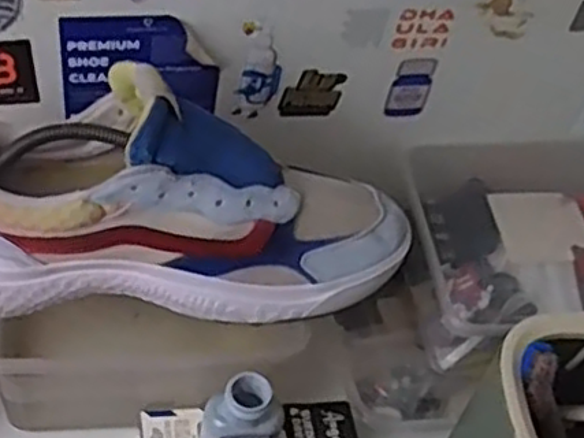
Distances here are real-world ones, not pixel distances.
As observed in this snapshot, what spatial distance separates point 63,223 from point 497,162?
343 mm

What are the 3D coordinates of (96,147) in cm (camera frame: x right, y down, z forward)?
(-12.0, -4.3, 50.1)

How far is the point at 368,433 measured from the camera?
0.57 meters

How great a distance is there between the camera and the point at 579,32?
58.9 centimetres

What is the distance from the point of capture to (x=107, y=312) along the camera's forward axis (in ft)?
1.87

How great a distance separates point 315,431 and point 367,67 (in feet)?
0.78

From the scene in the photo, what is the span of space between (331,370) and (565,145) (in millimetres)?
232

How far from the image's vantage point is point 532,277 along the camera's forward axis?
23.09 inches

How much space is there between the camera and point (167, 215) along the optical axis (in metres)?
0.45

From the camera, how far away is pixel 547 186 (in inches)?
25.41

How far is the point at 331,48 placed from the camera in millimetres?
557

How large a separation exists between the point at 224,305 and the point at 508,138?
0.888 feet

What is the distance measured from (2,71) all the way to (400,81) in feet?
0.85

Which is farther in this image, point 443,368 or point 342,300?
point 443,368

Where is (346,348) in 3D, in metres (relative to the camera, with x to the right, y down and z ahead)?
(0.037, 0.095, 0.609)

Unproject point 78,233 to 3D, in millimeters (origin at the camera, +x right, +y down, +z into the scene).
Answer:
(-117, 8, 445)

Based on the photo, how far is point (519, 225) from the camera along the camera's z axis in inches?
23.39

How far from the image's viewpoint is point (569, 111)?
2.106 feet

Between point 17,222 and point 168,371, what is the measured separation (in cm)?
15.4
